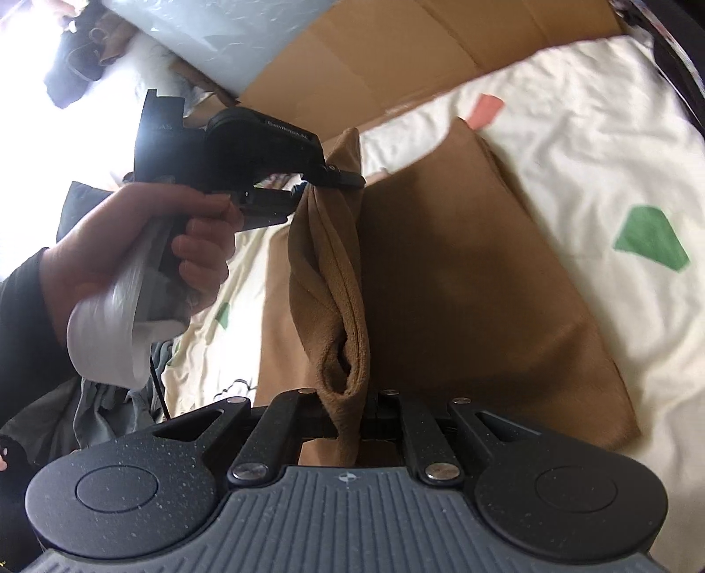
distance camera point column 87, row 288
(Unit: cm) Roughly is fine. ~14 cm
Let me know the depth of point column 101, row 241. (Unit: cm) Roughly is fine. ~14 cm
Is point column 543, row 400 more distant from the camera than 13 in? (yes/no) no
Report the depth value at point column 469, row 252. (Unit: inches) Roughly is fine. ~8 in
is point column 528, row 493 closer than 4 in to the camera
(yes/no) yes
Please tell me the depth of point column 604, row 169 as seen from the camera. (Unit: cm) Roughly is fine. ~17 cm
